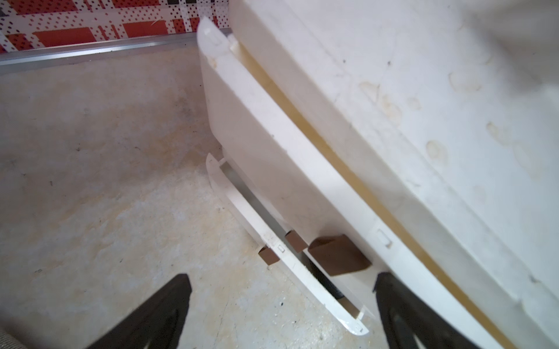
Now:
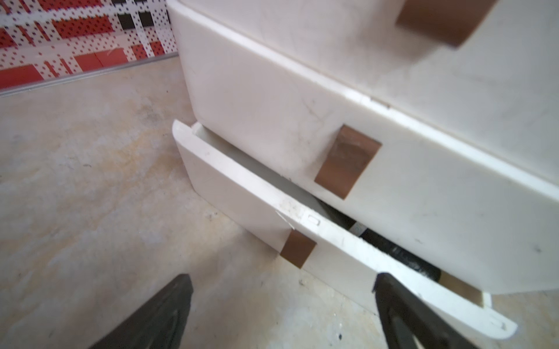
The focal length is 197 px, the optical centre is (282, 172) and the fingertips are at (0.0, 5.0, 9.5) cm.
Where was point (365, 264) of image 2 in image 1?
[301, 281]
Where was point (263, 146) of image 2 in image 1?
[263, 198]
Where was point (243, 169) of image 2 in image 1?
[247, 204]
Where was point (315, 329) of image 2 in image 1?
[268, 296]
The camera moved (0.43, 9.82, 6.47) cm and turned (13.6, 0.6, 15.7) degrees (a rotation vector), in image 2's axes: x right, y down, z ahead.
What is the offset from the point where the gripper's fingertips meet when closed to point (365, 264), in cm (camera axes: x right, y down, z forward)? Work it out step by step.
In image 1: (301, 281)
Lens distortion: small, but non-square pixels can throw off triangulation
Depth by eye: about 12.4 cm
Right of the camera: about 5.3 cm
Down from the camera: about 5.5 cm
From the fingertips = (right, down, depth) - fingertips = (5.3, 5.5, 12.4) - (0.0, 5.0, 9.5) = (5.3, 0.5, 2.9) cm
Between the fingers? no
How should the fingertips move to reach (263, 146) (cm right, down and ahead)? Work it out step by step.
In image 1: (263, 198)
Lens distortion: small
Without the rotation = (263, 198) rotated by (-13.6, -0.6, -15.7) degrees = (275, 252)
Disparity in y = 252 - 146 = 106 px
Pixels from centre = 252 - 172 = 80 px
Depth = (focal length * move down - pixels from centre * move ahead) / disparity = (197 * 9.82 - 80 * 6.47) / 106 = (1934.54 - 517.6) / 106 = 1416.94 / 106 = 13.4 cm
Right of the camera = (x - centre x) * depth / focal length = (263 - 282) * 13.4 / 197 = -1.3 cm
Down from the camera = (y - centre y) * depth / focal length = (146 - 172) * 13.4 / 197 = -1.8 cm
From the fingertips = (right, down, depth) - fingertips = (-1.3, -1.8, 13.4) - (0.0, 5.0, 9.5) = (-1.3, -6.8, 3.9) cm
Between the fingers? no
